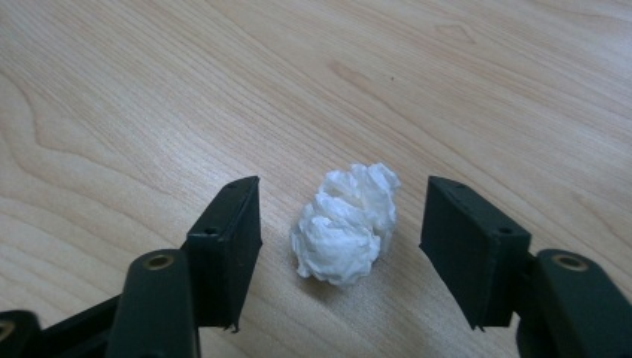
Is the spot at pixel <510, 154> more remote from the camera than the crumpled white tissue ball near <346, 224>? yes
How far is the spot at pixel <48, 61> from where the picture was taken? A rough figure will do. roughly 6 in
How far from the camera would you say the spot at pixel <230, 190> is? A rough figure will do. roughly 3 in
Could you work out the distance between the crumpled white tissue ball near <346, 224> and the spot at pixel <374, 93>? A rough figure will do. roughly 3 in
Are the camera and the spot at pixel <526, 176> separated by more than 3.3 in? yes
